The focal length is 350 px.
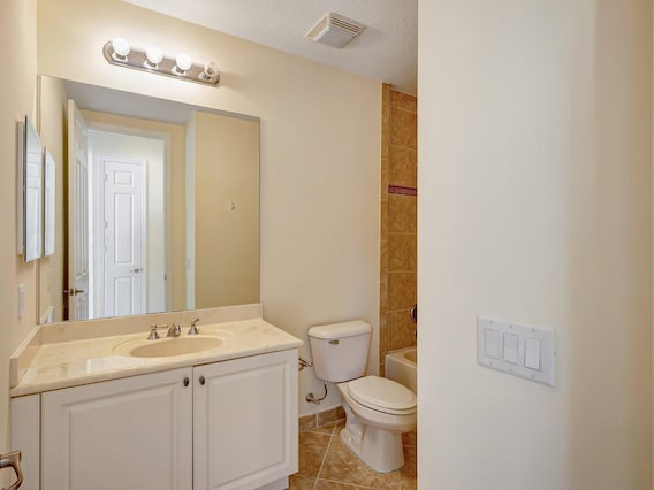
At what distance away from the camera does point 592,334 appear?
744 mm

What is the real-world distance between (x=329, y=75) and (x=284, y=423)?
7.47 ft

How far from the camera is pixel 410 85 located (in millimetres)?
2781

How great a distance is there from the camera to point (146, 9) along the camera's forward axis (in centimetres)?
184

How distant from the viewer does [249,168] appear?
218 cm

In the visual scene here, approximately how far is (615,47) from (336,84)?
6.72ft

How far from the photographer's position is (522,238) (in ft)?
2.78

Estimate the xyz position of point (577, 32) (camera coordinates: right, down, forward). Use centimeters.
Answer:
(53, -45, 76)

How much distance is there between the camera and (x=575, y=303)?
76 cm

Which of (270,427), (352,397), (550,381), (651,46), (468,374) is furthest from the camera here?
(352,397)

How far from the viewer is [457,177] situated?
0.99 metres

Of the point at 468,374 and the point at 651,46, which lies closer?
the point at 651,46

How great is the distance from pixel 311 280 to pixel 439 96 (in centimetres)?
164

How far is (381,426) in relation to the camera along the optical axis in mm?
1934

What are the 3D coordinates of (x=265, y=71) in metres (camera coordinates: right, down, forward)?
(-0.40, -1.12, 2.23)

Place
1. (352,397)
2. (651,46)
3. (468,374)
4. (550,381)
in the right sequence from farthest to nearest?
(352,397) → (468,374) → (550,381) → (651,46)

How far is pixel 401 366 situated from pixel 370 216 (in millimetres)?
1159

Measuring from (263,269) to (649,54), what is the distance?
1.94 meters

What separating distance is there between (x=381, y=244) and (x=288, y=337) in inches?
49.2

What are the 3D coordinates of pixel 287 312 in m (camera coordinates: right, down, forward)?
(-0.27, 0.46, 2.34)

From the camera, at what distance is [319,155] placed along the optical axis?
247 cm

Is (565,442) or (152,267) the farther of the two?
(152,267)
